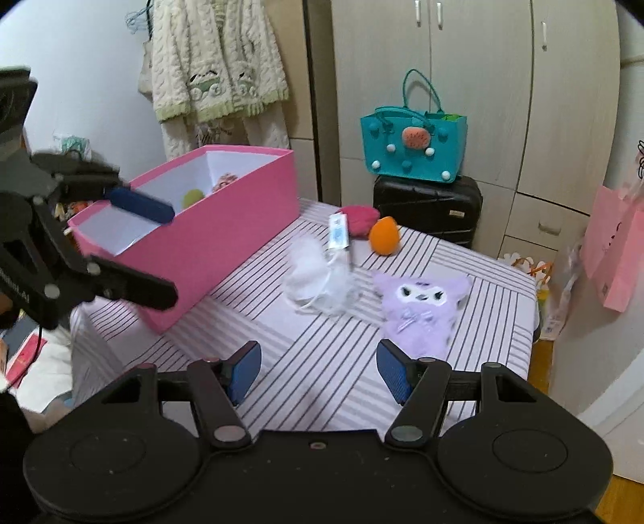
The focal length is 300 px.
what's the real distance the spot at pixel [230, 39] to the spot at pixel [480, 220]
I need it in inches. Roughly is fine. 45 inches.
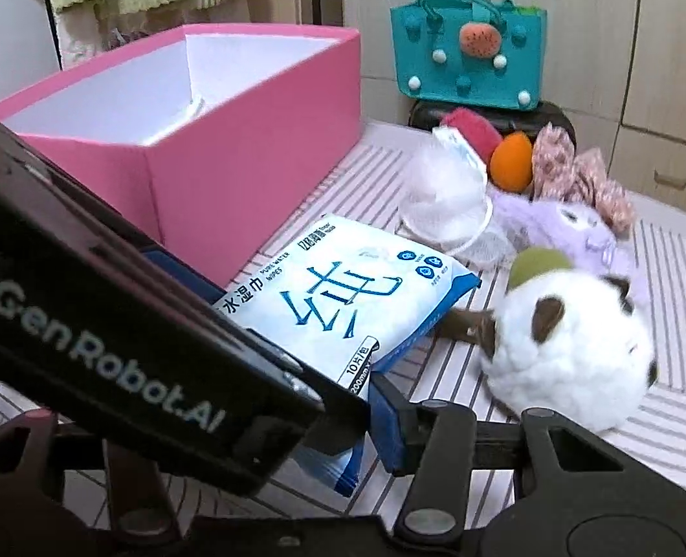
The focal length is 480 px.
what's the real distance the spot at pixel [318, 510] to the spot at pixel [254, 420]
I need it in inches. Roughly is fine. 5 inches.
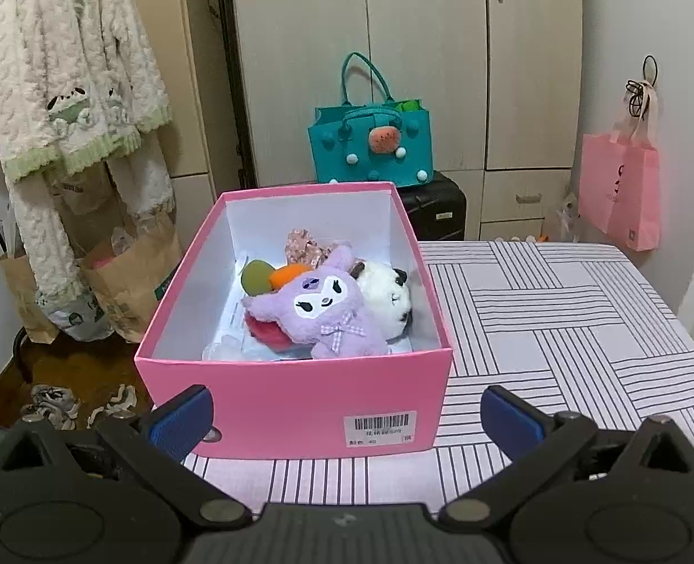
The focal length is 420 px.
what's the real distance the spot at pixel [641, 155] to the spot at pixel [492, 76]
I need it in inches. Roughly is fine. 19 inches.
